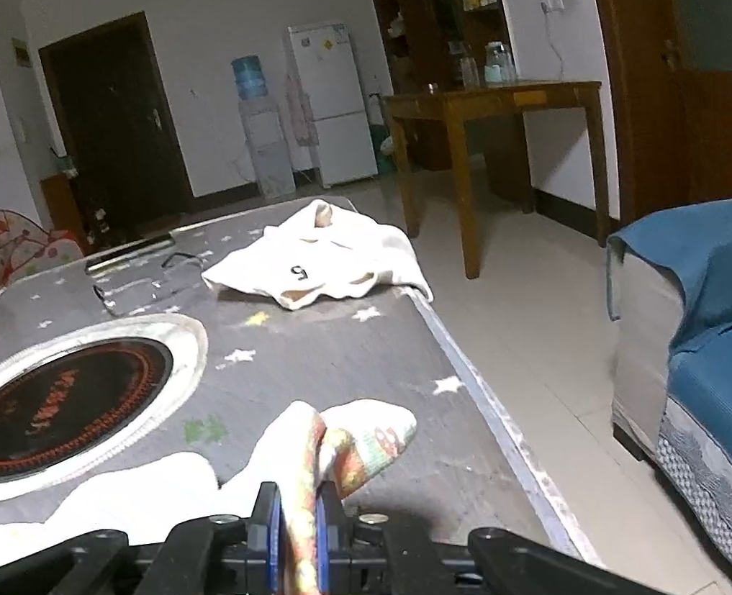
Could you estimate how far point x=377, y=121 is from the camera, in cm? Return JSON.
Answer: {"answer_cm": 460.3}
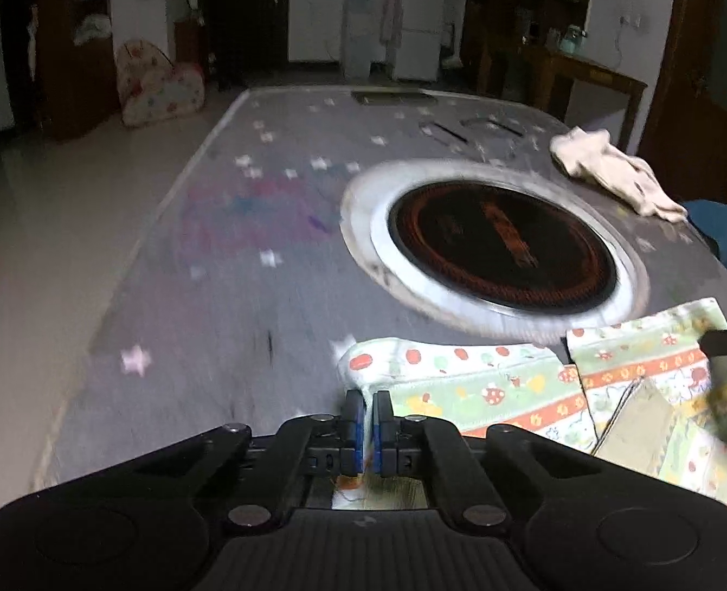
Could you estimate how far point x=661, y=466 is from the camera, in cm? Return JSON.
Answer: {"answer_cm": 16.3}
